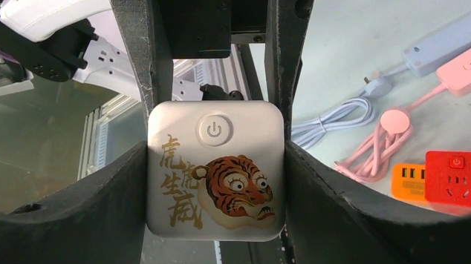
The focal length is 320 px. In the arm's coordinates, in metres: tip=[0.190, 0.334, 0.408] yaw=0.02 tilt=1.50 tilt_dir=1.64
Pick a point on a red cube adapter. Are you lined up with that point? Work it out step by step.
Red cube adapter: at (459, 170)
Going straight down, the gripper lands at: (385, 259)
Gap right in the image ≈ 0.110 m
Gap up in the image ≈ 0.065 m
Image right, in the arm's axes = (cos(yaw), sin(yaw)) = (cos(0.02), sin(0.02)) = (1.000, 0.020)
Image up, in the arm's axes = (-sin(yaw), cos(yaw)) = (-0.020, 1.000)
Move = gap right * image right + gap up * image up = 0.110 * (1.000, 0.020) + 0.065 * (-0.020, 1.000) = (0.109, 0.067) m
Goal = tip + move = (0.190, 0.334) + (0.109, 0.067) = (0.299, 0.401) m
Length of the move = sqrt(0.109^2 + 0.067^2) = 0.128 m
Lined up (within 0.02 m)? 0.128 >= 0.02, so no
